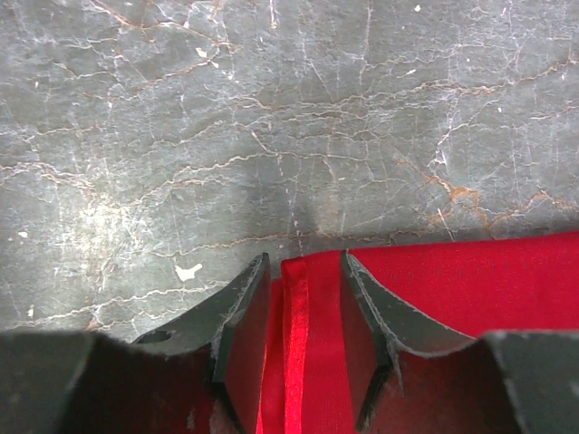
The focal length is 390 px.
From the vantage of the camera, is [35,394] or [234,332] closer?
[35,394]

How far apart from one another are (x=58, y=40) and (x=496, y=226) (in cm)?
21.1

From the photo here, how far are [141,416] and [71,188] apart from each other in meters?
0.138

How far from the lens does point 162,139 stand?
16.3 centimetres

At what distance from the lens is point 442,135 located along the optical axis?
183mm

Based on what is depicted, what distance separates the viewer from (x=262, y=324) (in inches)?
4.71

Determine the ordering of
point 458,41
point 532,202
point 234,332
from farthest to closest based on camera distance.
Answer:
point 532,202
point 458,41
point 234,332

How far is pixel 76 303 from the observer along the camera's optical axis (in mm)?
167

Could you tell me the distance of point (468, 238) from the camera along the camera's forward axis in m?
0.195

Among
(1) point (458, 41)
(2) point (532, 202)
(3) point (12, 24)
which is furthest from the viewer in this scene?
(2) point (532, 202)

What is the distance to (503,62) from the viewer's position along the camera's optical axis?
0.601 ft

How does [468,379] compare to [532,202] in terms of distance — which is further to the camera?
[532,202]

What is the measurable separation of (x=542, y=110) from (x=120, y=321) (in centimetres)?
22.4

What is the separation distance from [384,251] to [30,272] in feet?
0.498

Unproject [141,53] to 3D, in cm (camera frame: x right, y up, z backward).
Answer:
(-5.8, 6.4, -15.6)

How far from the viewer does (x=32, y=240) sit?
6.31 inches

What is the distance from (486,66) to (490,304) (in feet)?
0.392

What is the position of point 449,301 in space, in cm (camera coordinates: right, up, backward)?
(8.1, -4.3, -19.4)

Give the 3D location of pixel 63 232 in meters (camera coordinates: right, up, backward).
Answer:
(-0.091, -0.006, -0.162)

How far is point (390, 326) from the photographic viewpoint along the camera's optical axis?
0.080m

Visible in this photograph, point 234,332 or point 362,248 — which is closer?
point 234,332

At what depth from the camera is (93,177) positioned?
0.527 feet

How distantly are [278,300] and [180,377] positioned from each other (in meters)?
0.132
